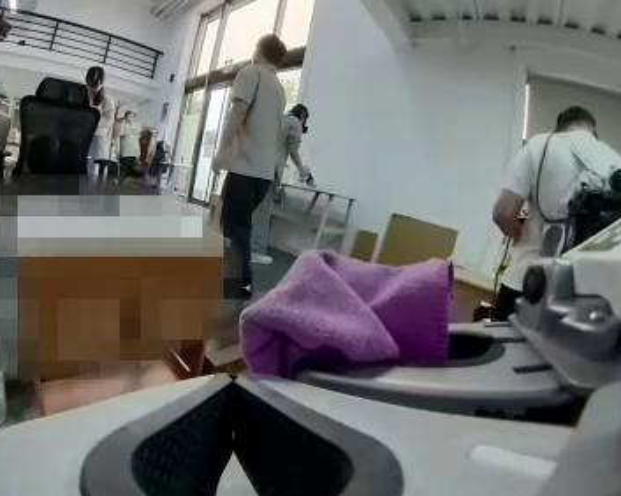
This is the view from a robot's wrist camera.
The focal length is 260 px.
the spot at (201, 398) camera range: 8 cm.
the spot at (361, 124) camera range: 269 cm.
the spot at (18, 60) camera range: 224 cm.
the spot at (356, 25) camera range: 259 cm.
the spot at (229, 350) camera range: 114 cm.
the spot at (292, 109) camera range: 228 cm.
